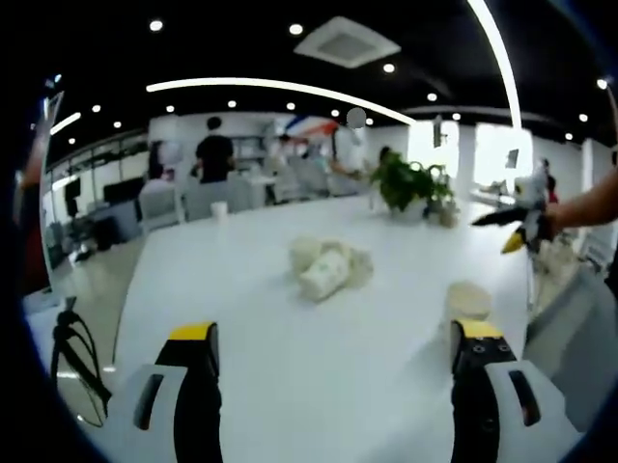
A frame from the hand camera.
Guess how far the single upright paper cup near [468, 301] is from the lens. (Unit: m) No need to be exact.
=> 0.2m
the surface at [312, 307] vs the white table near [290, 367], which is further away
=> the surface at [312, 307]
From the camera, how far is the potted plant near [407, 183]? (Unit: m) No need to be exact.
=> 0.8m
Give me the depth of the surface at [271, 180]. (Unit: m) No need to be exact.
=> 2.8m
Need the farther of the surface at [463, 143] and the surface at [410, 146] from the camera.
=> the surface at [410, 146]
How far does the surface at [298, 338] lie from the point of view of this shot? (Unit: m) No need to be exact.
=> 0.3m
Can you tell how far the surface at [303, 128] is from the camera? (Unit: m) No need to be exact.
=> 5.3m
